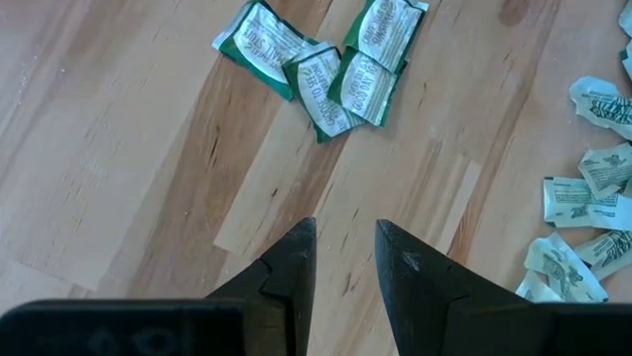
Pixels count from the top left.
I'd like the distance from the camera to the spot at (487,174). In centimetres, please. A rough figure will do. The camera is 21cm from the spot at (487,174).
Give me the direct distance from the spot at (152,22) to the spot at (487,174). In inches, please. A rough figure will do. About 9in, straight-line.
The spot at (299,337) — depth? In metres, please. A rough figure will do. Estimated at 0.07m.
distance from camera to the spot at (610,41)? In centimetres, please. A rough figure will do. Estimated at 22cm.
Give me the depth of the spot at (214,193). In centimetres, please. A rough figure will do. About 18cm.
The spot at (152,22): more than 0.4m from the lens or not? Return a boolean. False
